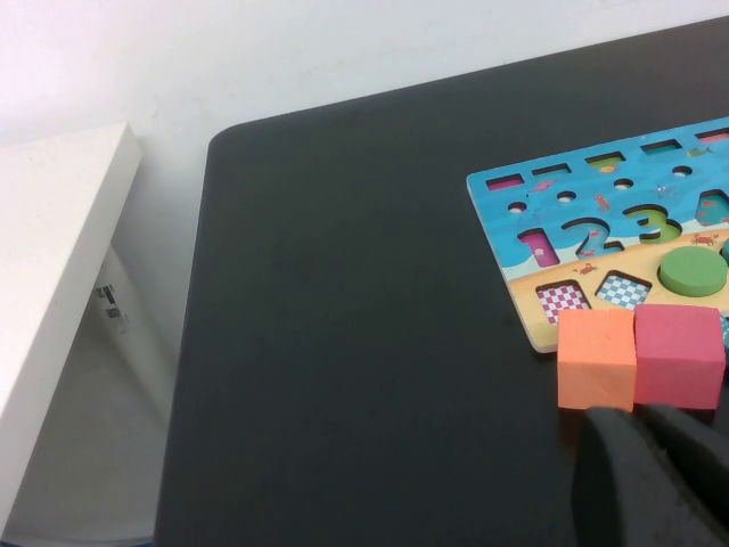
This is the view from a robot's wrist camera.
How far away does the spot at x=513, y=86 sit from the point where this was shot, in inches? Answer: About 24.1in
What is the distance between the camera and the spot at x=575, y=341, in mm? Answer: About 334mm
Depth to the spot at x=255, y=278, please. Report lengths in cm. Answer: About 46.5cm
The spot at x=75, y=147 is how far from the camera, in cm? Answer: About 62.5cm
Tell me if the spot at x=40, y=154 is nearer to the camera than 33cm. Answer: No
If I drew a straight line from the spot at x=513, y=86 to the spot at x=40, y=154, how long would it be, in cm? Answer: About 42.5cm
